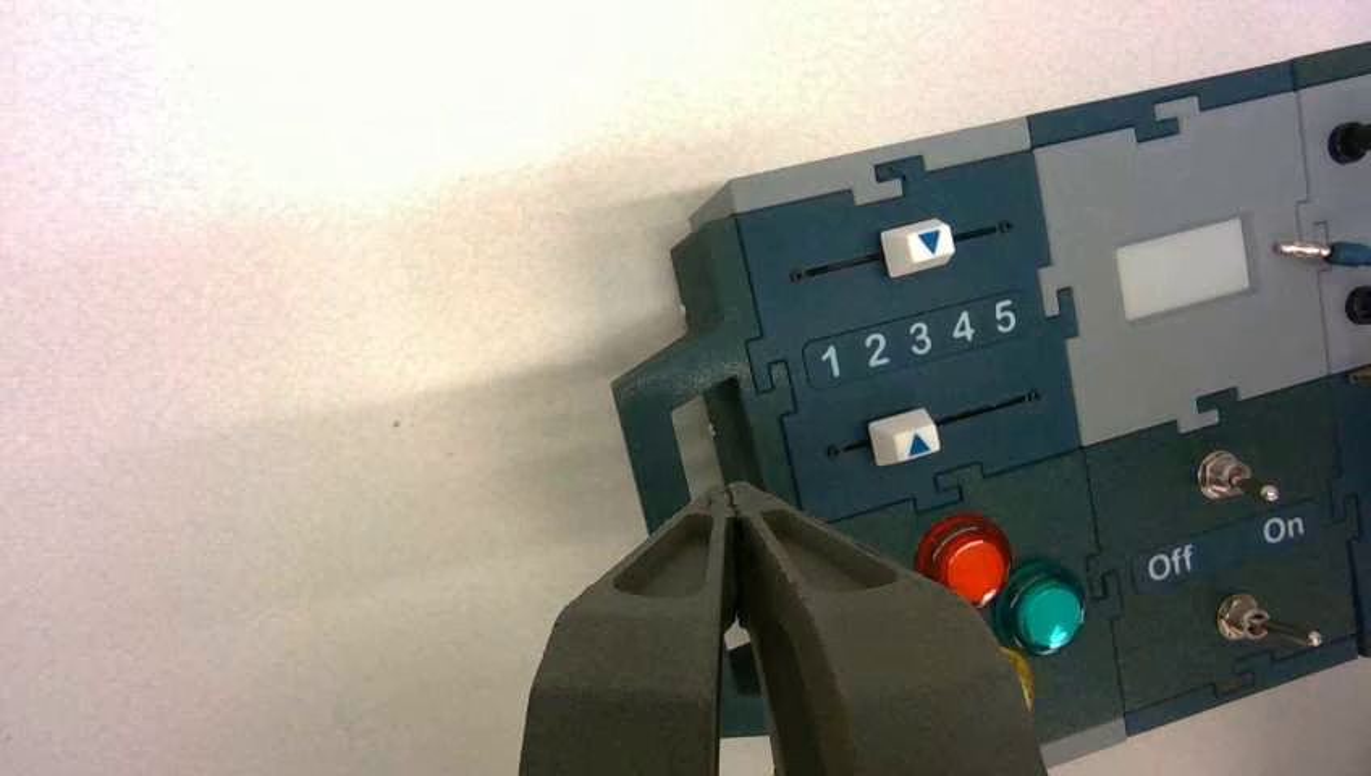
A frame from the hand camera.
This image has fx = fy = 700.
The span of the white label located at (1184, 269) from edge to edge is 1.0 inches.
The z-distance from the camera to the white label located at (1184, 269) is 9.3 inches.
